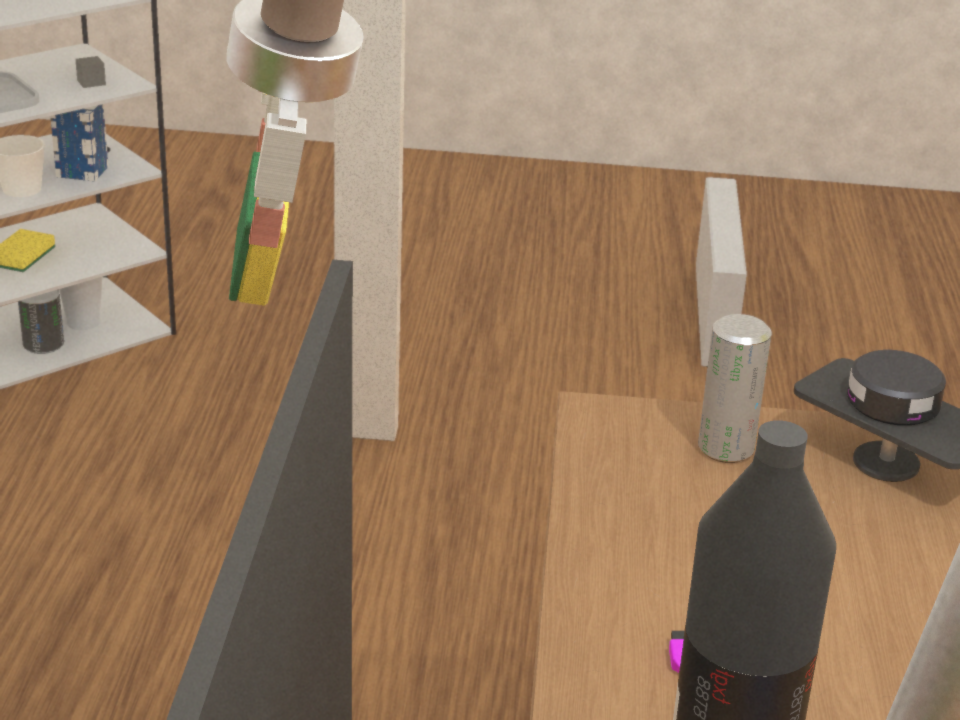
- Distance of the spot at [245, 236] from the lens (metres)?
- 1.12 meters
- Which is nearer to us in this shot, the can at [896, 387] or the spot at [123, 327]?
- the can at [896, 387]
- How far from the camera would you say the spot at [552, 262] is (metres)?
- 3.45 meters
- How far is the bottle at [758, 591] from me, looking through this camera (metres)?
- 1.04 meters
